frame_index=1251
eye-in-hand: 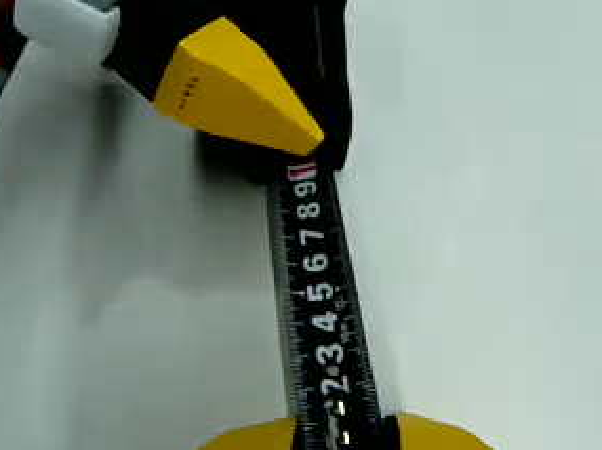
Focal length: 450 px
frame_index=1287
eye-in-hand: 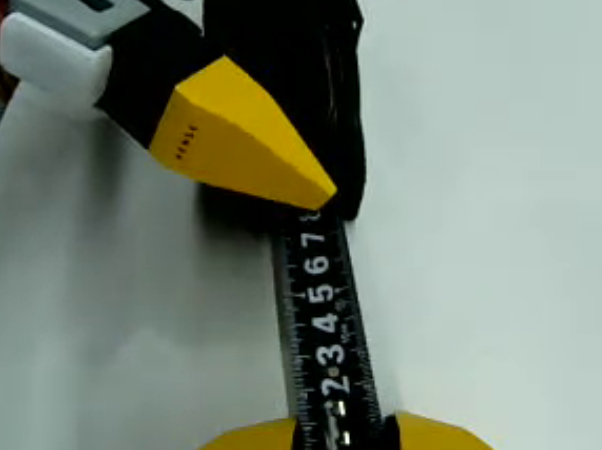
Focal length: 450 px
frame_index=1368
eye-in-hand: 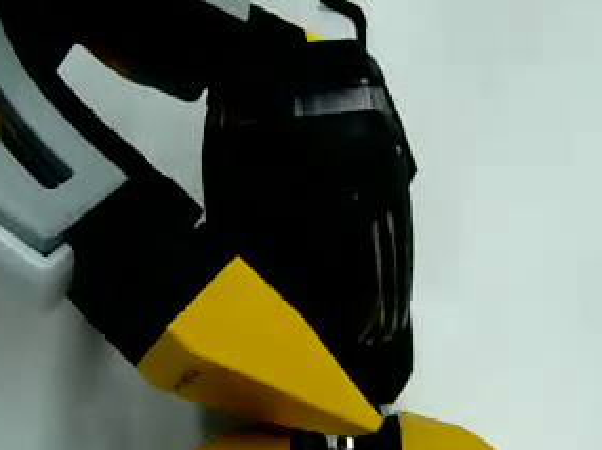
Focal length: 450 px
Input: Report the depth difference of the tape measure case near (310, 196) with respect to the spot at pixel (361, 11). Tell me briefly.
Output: -20.2cm, approximately.
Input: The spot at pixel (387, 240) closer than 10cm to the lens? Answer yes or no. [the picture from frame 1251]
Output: no
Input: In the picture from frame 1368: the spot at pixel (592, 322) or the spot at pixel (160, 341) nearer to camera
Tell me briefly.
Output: The spot at pixel (160, 341), it seems.
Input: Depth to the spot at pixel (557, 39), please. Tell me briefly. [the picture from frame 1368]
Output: Maybe 24.1cm.
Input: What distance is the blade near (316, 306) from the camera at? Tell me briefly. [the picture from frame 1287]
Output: Estimated at 12.6cm.
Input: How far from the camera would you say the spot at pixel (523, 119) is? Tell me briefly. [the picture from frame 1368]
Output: It's about 20.3cm away.
